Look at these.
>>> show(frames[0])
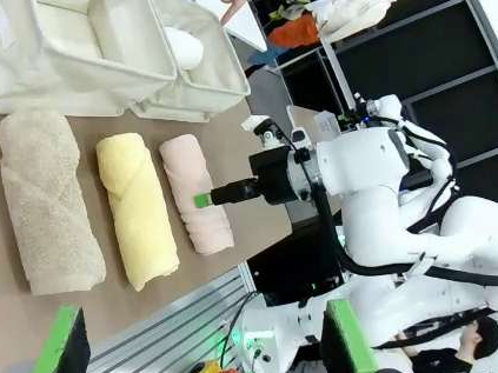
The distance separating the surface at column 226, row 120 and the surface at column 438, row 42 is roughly 3.872 metres.
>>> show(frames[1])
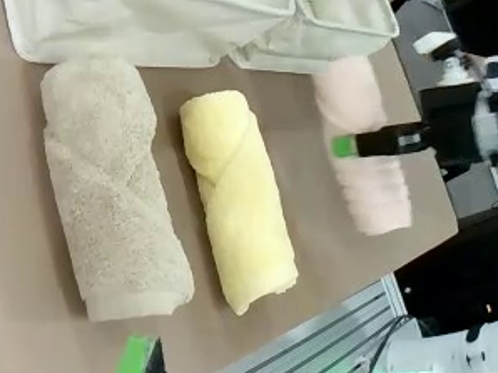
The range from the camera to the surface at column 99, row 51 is 0.557 metres.
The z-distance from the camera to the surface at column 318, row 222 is 0.784 metres.
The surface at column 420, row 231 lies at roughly 1.016 metres from the camera.
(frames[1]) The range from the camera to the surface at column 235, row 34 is 0.638 metres.
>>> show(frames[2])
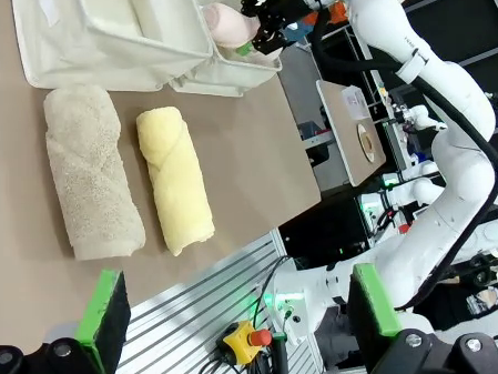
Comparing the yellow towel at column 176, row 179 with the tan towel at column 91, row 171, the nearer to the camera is the tan towel.
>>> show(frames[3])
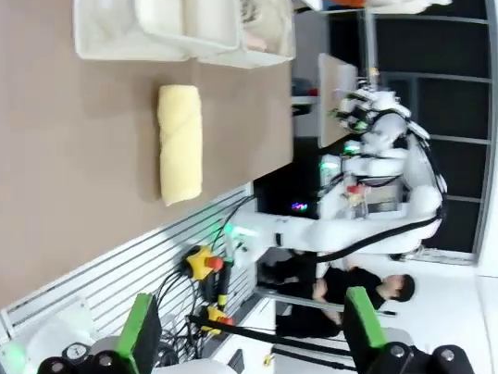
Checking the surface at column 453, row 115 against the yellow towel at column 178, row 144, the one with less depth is the yellow towel at column 178, row 144.
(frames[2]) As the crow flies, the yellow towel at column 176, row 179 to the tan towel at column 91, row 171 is 0.170 metres.
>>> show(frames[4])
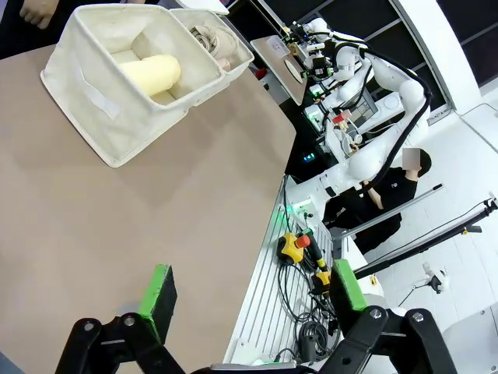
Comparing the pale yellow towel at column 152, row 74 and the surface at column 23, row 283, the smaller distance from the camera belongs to the surface at column 23, row 283.
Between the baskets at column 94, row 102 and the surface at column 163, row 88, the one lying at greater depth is the surface at column 163, row 88.
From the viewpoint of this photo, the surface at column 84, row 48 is 0.300 metres away.
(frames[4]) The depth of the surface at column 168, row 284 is 0.124 metres.
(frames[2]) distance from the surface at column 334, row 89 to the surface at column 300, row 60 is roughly 2.333 metres
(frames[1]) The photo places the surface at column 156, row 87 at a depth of 0.633 metres.
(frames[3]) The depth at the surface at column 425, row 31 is 3.660 metres.
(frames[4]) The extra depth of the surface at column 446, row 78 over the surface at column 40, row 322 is 3.155 metres.
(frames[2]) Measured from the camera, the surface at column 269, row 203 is 0.923 metres away.
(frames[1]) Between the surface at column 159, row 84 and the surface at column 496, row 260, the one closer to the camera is the surface at column 159, row 84.
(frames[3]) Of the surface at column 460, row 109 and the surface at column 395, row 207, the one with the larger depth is the surface at column 460, row 109.
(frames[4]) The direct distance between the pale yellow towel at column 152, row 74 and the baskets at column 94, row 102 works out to 0.153 metres.
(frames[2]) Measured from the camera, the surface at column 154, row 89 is 0.677 metres away.
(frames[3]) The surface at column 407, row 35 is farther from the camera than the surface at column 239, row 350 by 2.605 metres.
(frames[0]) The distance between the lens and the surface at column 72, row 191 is 0.440 metres.
